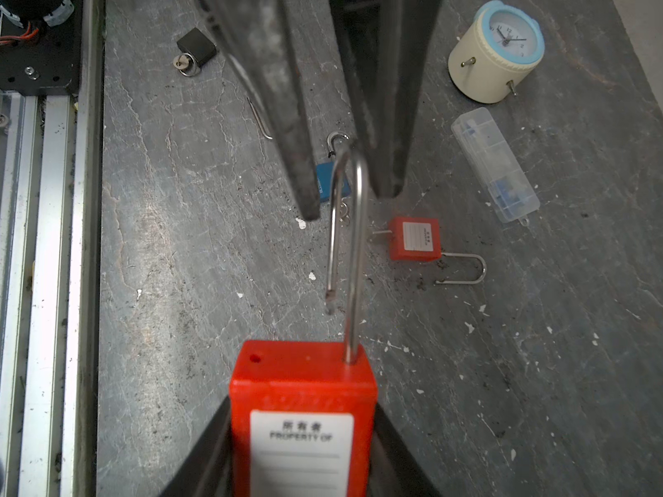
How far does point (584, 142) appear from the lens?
394 millimetres

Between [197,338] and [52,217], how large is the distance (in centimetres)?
17.5

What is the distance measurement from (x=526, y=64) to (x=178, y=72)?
0.375 metres

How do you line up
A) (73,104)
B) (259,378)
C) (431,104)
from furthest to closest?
(431,104) → (73,104) → (259,378)

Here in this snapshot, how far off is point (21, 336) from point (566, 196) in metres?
0.580

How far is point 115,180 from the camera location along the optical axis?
0.831ft

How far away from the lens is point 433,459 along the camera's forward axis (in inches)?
10.58

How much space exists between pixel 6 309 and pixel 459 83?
51.4 cm

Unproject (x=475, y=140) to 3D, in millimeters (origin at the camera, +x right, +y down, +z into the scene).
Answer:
(160, -115, 338)

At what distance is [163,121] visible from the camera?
10.89 inches

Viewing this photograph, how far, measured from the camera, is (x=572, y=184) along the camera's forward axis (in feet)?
1.230

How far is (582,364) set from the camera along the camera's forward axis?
324 millimetres

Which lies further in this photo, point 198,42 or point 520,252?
point 520,252

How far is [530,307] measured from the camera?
0.326m

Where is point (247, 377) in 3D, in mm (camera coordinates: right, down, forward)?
(-22, 32, 71)

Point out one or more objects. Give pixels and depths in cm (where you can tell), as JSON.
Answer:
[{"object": "metal rail", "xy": [48, 258], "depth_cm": 22.6}, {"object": "clock", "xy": [496, 52], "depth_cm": 31.9}, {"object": "blue padlock", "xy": [325, 180]}, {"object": "clear plastic box", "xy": [494, 164]}, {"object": "black padlock", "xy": [197, 47], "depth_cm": 29.5}, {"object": "red padlock", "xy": [303, 387], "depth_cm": 7.2}]

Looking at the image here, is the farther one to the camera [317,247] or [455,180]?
[455,180]

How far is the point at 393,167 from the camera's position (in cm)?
7.6
